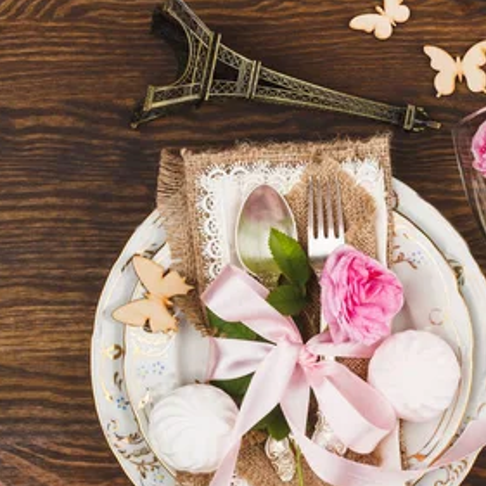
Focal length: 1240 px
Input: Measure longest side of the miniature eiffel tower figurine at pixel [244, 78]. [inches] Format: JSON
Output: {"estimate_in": 7.9}
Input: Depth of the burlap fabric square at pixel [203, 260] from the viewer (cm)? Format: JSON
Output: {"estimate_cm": 78.2}
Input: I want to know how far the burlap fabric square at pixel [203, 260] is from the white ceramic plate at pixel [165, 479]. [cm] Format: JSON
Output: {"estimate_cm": 14.6}
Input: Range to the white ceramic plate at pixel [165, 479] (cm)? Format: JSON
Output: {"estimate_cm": 80.4}
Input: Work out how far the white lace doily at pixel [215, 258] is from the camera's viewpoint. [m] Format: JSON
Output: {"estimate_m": 0.782}
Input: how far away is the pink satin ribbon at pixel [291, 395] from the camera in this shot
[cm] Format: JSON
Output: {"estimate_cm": 76.0}
